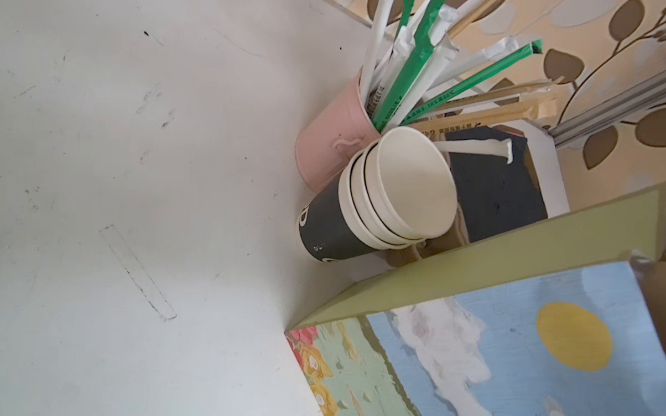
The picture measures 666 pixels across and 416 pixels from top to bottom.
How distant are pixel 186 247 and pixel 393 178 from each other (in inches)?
7.27

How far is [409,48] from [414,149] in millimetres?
75

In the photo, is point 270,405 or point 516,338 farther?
point 270,405

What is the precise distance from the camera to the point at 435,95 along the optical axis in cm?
37.0

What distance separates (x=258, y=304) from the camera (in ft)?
1.105

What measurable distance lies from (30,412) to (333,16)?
1.802 ft

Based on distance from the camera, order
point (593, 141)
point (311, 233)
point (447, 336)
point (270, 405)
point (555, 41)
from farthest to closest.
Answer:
1. point (593, 141)
2. point (555, 41)
3. point (311, 233)
4. point (270, 405)
5. point (447, 336)

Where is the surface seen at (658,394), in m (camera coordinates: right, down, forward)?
(0.110, 0.061, 0.137)

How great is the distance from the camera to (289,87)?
0.455 meters

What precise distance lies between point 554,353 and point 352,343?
0.434 ft

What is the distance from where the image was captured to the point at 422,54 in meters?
0.264

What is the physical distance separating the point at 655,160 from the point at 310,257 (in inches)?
29.11

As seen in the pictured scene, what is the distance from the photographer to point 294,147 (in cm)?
42.8

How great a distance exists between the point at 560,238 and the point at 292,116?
12.84 inches

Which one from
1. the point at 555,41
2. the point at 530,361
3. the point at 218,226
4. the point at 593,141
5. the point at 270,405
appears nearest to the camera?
the point at 530,361

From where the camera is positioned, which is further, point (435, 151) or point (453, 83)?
point (453, 83)

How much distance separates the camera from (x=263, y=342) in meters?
0.327

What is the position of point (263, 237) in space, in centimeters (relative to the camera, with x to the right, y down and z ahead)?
(-7.2, 2.8, 36.4)

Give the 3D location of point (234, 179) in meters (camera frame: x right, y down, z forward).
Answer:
(-0.101, -0.026, 0.367)

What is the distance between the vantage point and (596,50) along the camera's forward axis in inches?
27.42

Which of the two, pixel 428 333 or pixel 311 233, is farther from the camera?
pixel 311 233

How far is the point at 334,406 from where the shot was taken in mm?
315

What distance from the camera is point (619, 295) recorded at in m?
0.139
